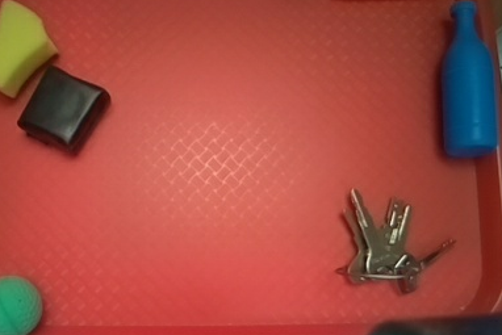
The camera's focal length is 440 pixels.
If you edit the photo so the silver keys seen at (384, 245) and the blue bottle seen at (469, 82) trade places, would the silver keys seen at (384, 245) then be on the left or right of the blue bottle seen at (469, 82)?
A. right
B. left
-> A. right
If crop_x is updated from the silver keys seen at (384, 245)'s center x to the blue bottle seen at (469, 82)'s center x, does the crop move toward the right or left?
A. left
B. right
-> B. right
